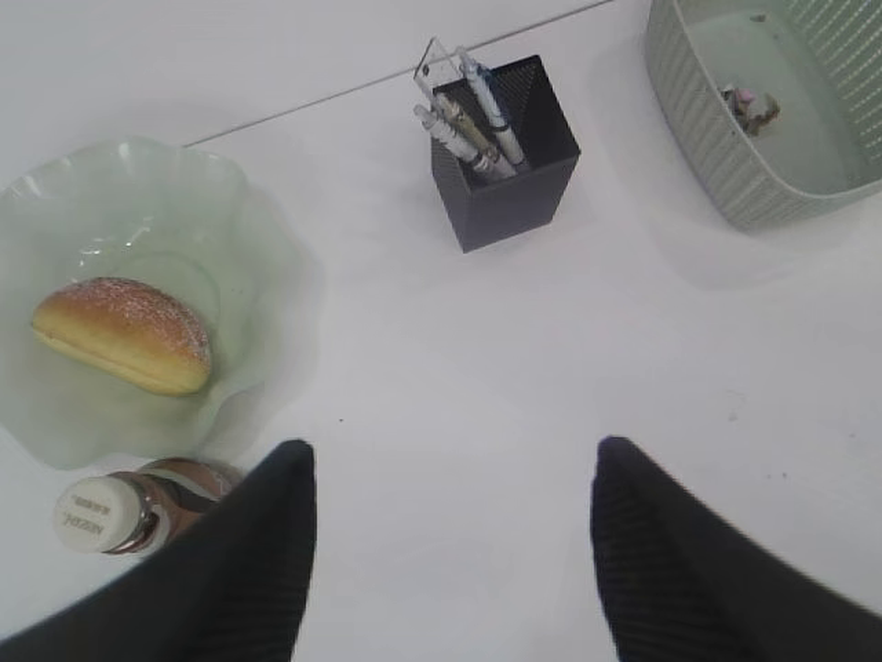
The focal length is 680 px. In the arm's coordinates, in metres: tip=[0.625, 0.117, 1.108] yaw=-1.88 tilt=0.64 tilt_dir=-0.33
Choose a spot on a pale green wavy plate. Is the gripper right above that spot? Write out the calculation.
Pale green wavy plate: pixel (263, 235)
Where the gripper would land: (439, 492)
Offset right in the picture ≈ -0.121 m
Offset up in the picture ≈ 0.168 m
Picture right, in the arm's axes = (cos(yaw), sin(yaw)) = (cos(-1.88), sin(-1.88)) = (-0.304, -0.953)
Picture up, in the arm's axes = (-sin(yaw), cos(yaw)) = (0.953, -0.304)
Move = offset right · picture right + offset up · picture up = -0.121 · (-0.304, -0.953) + 0.168 · (0.953, -0.304) = (0.197, 0.064) m
Target = tip + move = (0.625, 0.117) + (0.197, 0.064) = (0.822, 0.181) m
Distance to move = √(0.197² + 0.064²) = 0.207 m
Lined up (within 0.02 m)? 0.207 ≥ 0.02, so no
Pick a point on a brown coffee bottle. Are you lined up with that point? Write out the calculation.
Brown coffee bottle: pixel (117, 509)
Where the gripper would land: (439, 492)
Offset right in the picture ≈ -0.140 m
Offset up in the picture ≈ -0.007 m
Picture right, in the arm's axes = (cos(yaw), sin(yaw)) = (cos(-1.88), sin(-1.88)) = (-0.304, -0.953)
Picture up, in the arm's axes = (-sin(yaw), cos(yaw)) = (0.953, -0.304)
Move = offset right · picture right + offset up · picture up = -0.140 · (-0.304, -0.953) + (-0.007) · (0.953, -0.304) = (0.036, 0.136) m
Target = tip + move = (0.625, 0.117) + (0.036, 0.136) = (0.661, 0.253) m
Distance to move = √(0.036² + 0.136²) = 0.141 m
Lined up (within 0.02 m)? 0.141 ≥ 0.02, so no
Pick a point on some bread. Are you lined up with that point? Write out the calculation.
Bread: pixel (126, 335)
Where the gripper would land: (439, 492)
Offset right in the picture ≈ -0.192 m
Offset up in the picture ≈ 0.093 m
Picture right, in the arm's axes = (cos(yaw), sin(yaw)) = (cos(-1.88), sin(-1.88)) = (-0.304, -0.953)
Picture up, in the arm's axes = (-sin(yaw), cos(yaw)) = (0.953, -0.304)
Move = offset right · picture right + offset up · picture up = -0.192 · (-0.304, -0.953) + 0.093 · (0.953, -0.304) = (0.147, 0.155) m
Target = tip + move = (0.625, 0.117) + (0.147, 0.155) = (0.772, 0.272) m
Distance to move = √(0.147² + 0.155²) = 0.214 m
Lined up (within 0.02 m)? 0.214 ≥ 0.02, so no
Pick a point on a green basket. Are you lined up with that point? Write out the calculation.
Green basket: pixel (731, 193)
Where the gripper would land: (439, 492)
Offset right in the picture ≈ 0.199 m
Offset up in the picture ≈ 0.200 m
Picture right, in the arm's axes = (cos(yaw), sin(yaw)) = (cos(-1.88), sin(-1.88)) = (-0.304, -0.953)
Picture up, in the arm's axes = (-sin(yaw), cos(yaw)) = (0.953, -0.304)
Move = offset right · picture right + offset up · picture up = 0.199 · (-0.304, -0.953) + 0.200 · (0.953, -0.304) = (0.130, -0.250) m
Target = tip + move = (0.625, 0.117) + (0.130, -0.250) = (0.755, -0.133) m
Distance to move = √(0.130² + (-0.250)²) = 0.282 m
Lined up (within 0.02 m)? 0.282 ≥ 0.02, so no
